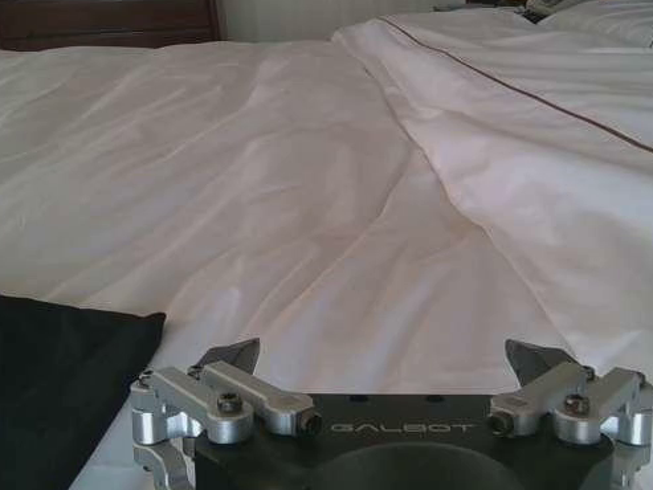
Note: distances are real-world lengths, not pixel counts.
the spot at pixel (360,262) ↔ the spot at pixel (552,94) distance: 0.333 metres
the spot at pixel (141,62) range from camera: 1.217 metres
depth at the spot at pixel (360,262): 0.421 metres
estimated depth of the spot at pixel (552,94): 0.572 metres
